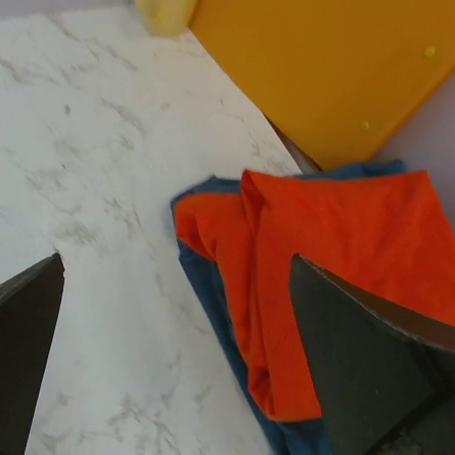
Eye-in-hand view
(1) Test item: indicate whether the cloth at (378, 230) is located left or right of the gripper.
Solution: right
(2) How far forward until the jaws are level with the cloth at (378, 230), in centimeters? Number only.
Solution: 12.8
